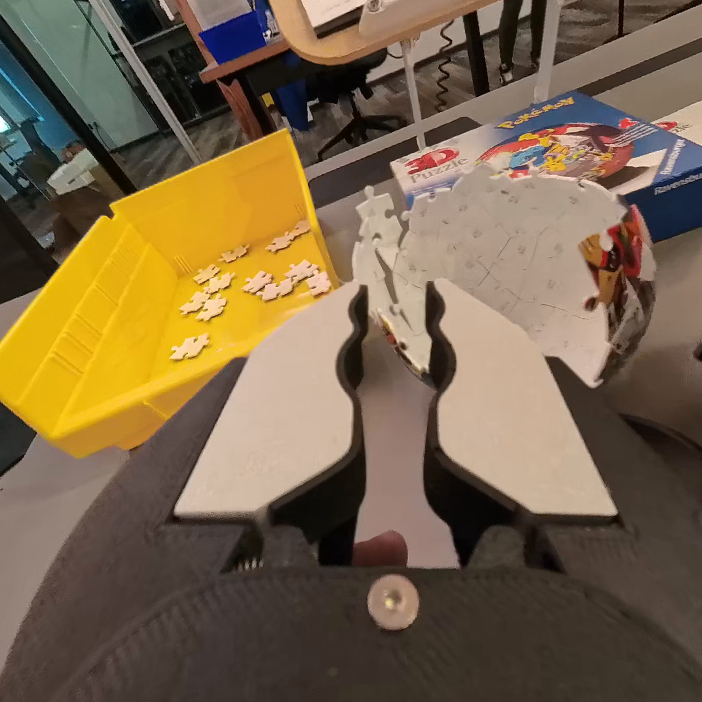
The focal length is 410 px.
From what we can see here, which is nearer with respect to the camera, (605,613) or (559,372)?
(605,613)

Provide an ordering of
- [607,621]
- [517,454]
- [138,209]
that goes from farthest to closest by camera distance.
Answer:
[138,209] > [517,454] > [607,621]

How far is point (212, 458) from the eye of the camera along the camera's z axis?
0.076 meters

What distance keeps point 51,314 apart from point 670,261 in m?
0.434

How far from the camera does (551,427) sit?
7.4 cm

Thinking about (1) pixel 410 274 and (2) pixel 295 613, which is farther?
(1) pixel 410 274

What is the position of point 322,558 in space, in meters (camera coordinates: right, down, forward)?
(-0.012, 0.098, 0.209)

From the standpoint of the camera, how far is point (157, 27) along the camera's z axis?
452.9 centimetres

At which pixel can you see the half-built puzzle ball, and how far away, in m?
[515,274], 0.209 m

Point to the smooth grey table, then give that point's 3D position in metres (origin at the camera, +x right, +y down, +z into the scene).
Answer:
[700,385], at (0.174, 0.016, 0.186)

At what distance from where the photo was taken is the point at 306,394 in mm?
86

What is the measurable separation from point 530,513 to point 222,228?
497 millimetres

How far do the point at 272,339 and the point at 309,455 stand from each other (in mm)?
36

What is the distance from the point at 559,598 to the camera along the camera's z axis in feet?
0.162

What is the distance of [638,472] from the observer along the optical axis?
6.5 centimetres

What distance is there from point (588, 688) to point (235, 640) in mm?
38

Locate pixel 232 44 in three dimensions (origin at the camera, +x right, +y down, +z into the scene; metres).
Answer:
(-0.409, -1.081, 1.397)

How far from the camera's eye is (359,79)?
2430 millimetres

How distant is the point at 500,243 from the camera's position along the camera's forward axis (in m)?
0.211
